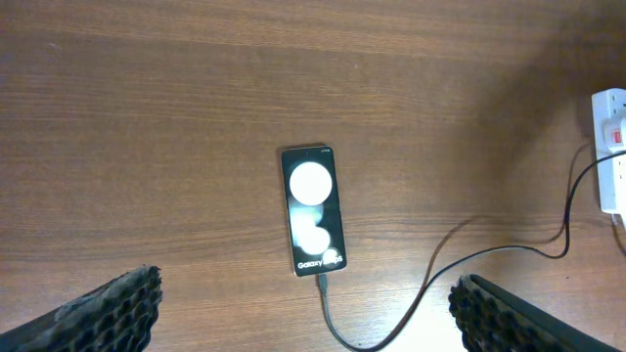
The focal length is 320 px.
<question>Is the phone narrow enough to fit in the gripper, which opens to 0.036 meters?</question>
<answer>No</answer>
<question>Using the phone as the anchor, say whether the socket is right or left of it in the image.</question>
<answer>Right</answer>
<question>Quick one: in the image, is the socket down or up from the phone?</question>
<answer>Up</answer>
